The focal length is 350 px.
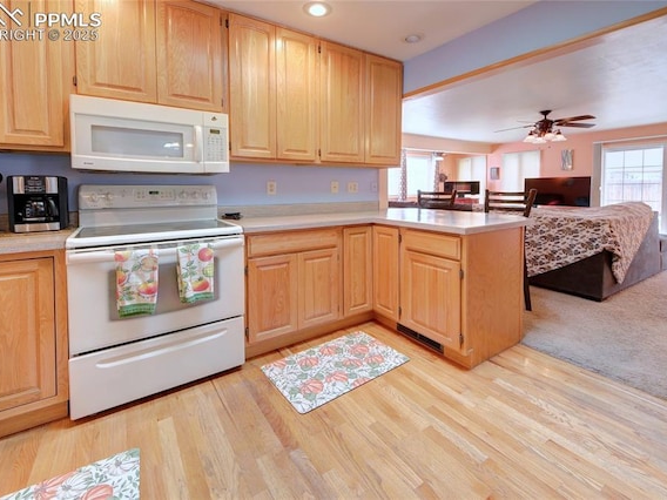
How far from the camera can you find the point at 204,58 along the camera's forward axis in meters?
2.20

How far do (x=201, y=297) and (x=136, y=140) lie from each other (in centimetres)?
95

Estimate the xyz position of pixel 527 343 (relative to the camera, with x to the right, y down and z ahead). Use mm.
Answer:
(1377, 662, 2528)

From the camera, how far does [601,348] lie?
2441 mm

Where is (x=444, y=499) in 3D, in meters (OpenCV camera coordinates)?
(0.40, 0.89, 1.27)

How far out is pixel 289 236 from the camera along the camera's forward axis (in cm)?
233

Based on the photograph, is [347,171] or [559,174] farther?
[559,174]

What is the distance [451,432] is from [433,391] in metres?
0.34

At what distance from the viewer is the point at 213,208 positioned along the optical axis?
2.43 m

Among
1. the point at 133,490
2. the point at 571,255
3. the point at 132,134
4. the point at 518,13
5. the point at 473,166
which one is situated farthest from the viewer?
the point at 473,166

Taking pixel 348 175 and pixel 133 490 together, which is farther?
pixel 348 175

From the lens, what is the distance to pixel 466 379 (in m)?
2.05

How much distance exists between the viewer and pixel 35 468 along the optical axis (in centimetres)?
140

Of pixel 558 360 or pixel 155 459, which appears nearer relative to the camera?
pixel 155 459

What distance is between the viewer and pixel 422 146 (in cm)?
826

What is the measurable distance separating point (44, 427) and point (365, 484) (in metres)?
1.51

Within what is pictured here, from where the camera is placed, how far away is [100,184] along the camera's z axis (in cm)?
209

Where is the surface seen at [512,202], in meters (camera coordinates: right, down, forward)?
(1.66, -0.44, 3.30)

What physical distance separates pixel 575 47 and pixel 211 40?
220 centimetres

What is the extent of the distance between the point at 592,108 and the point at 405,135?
3484mm

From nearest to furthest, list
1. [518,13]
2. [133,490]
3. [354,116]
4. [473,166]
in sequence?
[133,490], [518,13], [354,116], [473,166]

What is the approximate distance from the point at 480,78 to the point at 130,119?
2413 mm

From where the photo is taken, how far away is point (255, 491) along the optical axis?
4.29 ft
